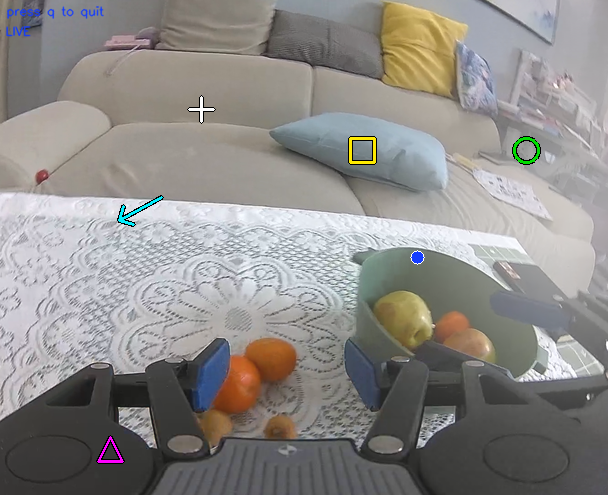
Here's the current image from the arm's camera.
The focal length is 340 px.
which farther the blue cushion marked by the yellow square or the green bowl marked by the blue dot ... blue cushion
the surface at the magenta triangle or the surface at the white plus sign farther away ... surface at the white plus sign
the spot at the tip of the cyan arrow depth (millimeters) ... 465
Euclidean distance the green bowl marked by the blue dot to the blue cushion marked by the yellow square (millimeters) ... 478
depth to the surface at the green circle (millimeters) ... 1478
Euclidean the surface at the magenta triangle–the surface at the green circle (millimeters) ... 1962
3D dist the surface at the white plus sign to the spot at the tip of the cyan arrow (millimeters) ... 805
